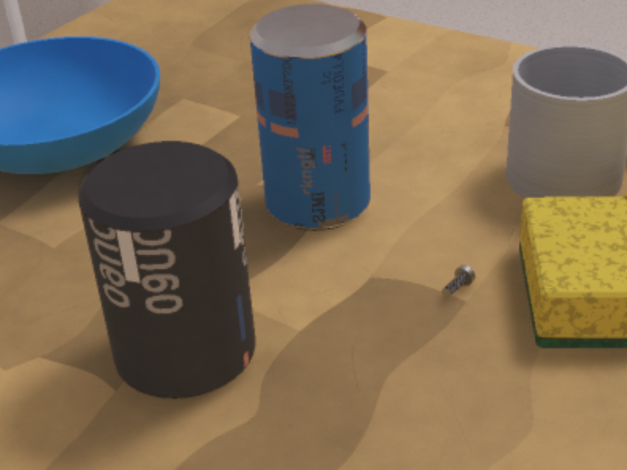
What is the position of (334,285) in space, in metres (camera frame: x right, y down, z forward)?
(0.012, 0.029, 0.577)

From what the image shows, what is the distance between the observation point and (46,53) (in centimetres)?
75.9

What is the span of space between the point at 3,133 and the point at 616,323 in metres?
0.45

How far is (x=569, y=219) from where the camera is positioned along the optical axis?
555 mm

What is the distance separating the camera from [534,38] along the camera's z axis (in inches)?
97.78

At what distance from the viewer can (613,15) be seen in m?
2.57

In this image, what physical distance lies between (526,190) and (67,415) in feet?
1.01

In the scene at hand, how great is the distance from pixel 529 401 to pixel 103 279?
0.21 meters

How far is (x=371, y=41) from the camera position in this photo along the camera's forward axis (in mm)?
832

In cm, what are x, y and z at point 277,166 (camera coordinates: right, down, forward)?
(-2.1, -4.0, 59.9)

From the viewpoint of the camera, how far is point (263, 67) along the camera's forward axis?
565mm

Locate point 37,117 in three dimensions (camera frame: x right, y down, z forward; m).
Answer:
(-0.202, -0.086, 0.746)

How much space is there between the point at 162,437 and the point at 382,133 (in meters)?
0.30

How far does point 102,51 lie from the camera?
755 mm

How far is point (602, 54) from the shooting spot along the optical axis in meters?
0.63

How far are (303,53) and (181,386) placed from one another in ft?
0.62

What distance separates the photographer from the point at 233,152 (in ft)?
2.30
